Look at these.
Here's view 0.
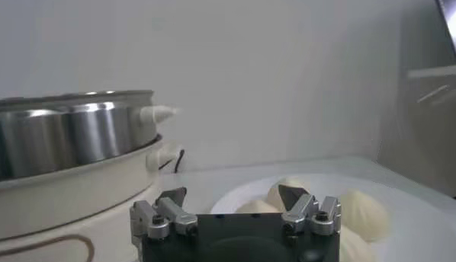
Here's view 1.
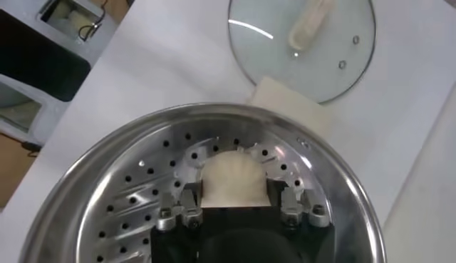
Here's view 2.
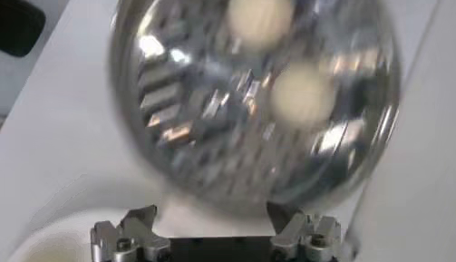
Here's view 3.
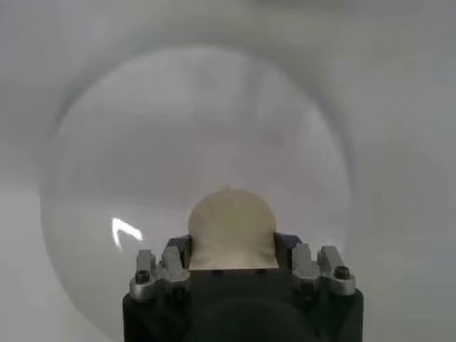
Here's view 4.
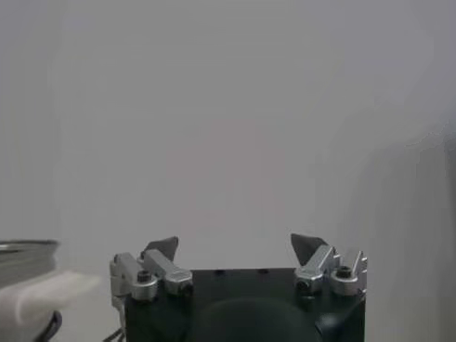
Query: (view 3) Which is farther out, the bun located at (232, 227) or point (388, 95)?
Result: Point (388, 95).
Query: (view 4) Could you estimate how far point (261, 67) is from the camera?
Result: 0.62 meters.
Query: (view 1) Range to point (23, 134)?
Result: 0.86 meters.
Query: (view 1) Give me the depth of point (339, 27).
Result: 0.42 meters.
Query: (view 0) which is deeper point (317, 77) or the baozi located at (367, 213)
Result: Point (317, 77).
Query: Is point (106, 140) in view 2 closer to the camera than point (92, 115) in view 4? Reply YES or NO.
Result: YES.
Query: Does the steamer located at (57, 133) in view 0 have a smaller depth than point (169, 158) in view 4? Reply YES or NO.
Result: YES.
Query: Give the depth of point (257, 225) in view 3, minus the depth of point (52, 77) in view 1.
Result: -0.55 meters.
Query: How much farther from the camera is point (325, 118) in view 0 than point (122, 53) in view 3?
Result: 0.40 meters.
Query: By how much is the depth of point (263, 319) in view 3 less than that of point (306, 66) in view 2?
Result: 0.24 meters.
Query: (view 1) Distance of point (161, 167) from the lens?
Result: 0.26 meters.
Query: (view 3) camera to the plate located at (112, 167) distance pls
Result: 0.32 meters.
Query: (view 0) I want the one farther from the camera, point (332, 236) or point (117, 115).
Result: Point (117, 115).
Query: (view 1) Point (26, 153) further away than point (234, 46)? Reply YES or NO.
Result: YES.
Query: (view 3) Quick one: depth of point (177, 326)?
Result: 0.12 meters.
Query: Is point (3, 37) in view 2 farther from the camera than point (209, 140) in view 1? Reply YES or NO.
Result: YES.
